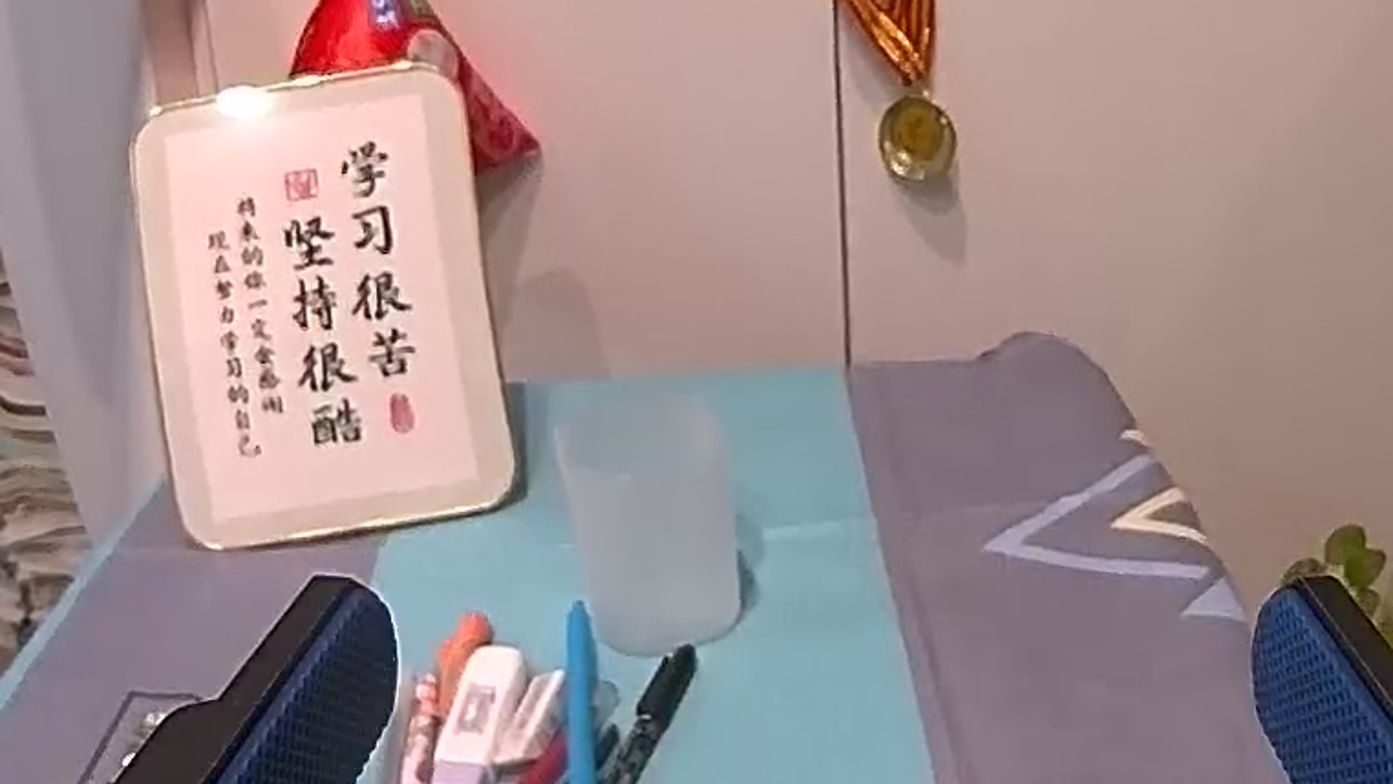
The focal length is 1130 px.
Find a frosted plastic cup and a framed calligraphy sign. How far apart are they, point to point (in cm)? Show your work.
Frosted plastic cup: pixel (649, 518), depth ≈ 43.9 cm
Framed calligraphy sign: pixel (322, 300), depth ≈ 55.3 cm
Difference in the image plane ≈ 21.3 cm
Depth difference = 55.3 - 43.9 = 11.4 cm
Distance = √(difference in the image plane² + depth difference²) = √(21.3² + 11.4²) = 24.2 cm
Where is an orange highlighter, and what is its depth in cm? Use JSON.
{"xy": [465, 636], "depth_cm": 45.5}
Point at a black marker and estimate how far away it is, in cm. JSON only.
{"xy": [629, 764], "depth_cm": 39.3}
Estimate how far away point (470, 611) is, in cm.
49.0
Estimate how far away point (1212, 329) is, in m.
0.880
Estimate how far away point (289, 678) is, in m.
0.089
